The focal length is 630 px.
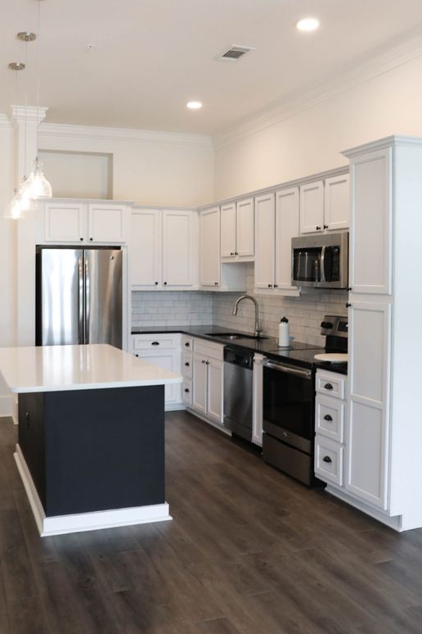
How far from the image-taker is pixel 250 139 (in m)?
6.43

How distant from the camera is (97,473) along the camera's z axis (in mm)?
3674

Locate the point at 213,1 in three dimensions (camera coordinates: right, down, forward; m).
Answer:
(0.01, -1.85, 3.62)

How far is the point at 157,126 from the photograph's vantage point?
22.1 ft

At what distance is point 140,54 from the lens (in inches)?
177

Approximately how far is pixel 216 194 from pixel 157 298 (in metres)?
1.40

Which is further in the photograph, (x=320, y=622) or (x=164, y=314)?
(x=164, y=314)

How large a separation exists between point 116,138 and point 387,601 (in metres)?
5.45

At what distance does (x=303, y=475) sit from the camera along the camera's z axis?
14.6ft

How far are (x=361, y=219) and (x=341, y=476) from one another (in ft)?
5.30

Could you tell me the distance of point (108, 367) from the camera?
3879 mm

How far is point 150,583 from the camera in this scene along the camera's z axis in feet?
10.1

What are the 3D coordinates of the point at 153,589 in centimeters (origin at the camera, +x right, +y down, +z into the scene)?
(-27, 128, 302)

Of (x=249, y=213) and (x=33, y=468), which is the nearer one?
(x=33, y=468)

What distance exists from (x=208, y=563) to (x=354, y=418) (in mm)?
1268

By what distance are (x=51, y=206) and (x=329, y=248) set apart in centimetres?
312

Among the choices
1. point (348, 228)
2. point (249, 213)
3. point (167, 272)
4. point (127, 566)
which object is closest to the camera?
point (127, 566)

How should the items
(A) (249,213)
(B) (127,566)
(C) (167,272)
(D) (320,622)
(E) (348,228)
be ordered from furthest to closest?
(C) (167,272) → (A) (249,213) → (E) (348,228) → (B) (127,566) → (D) (320,622)

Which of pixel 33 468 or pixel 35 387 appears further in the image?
pixel 33 468

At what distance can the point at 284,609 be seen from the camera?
2851mm

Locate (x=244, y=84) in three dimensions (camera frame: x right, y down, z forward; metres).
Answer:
(0.28, -1.95, 5.22)

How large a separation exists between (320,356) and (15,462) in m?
2.51

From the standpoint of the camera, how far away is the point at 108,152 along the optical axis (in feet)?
22.7
